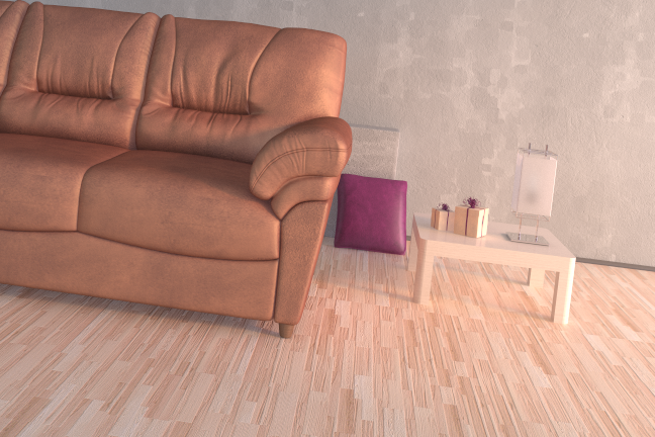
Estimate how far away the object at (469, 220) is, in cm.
341.9
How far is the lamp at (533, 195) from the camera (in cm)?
341.3
